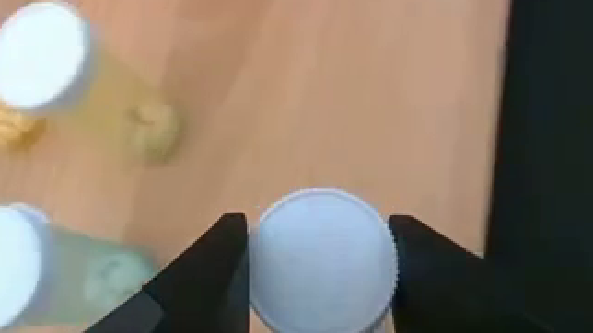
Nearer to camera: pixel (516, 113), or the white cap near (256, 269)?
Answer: white cap near (256, 269)
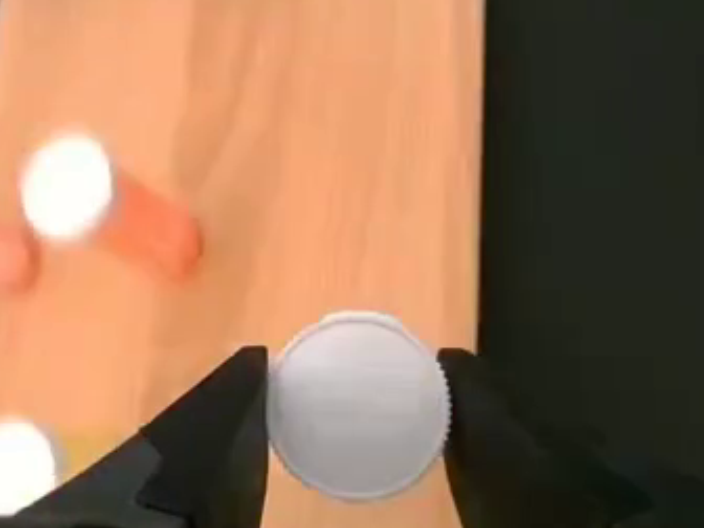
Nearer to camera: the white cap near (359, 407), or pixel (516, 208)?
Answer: white cap near (359, 407)
